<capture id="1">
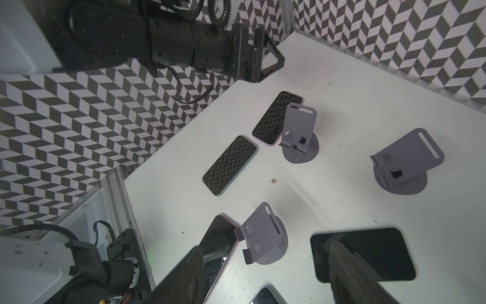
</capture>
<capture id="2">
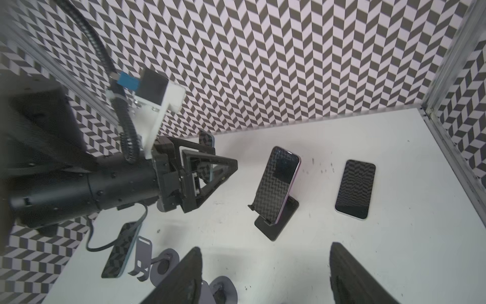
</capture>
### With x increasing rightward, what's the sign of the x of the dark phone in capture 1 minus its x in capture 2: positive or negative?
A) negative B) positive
A

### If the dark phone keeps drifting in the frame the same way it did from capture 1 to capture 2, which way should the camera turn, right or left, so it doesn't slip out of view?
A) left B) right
B

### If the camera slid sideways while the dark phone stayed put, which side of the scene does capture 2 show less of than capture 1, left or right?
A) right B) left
A

